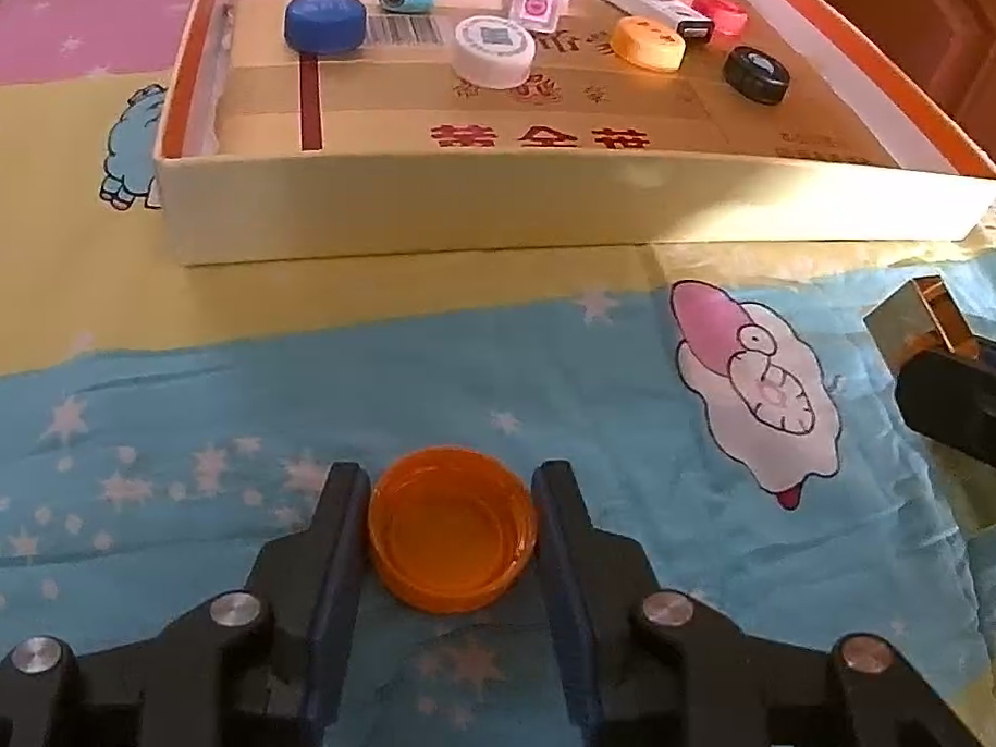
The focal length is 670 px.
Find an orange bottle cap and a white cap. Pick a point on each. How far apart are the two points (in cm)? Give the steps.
Orange bottle cap: at (449, 546), depth ≈ 11.8 cm
White cap: at (492, 50), depth ≈ 21.6 cm
Difference across the image ≈ 13.3 cm
Depth difference = 21.6 - 11.8 = 9.8 cm
Straight-line distance = sqrt(difference across the image^2 + depth difference^2) = sqrt(13.3^2 + 9.8^2) = 16.5 cm
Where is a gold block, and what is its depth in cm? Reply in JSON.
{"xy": [908, 316], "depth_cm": 12.6}
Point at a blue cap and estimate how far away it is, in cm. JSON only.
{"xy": [324, 21], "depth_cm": 21.4}
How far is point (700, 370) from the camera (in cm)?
15.7
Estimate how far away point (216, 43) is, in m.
0.21
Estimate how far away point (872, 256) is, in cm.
20.2
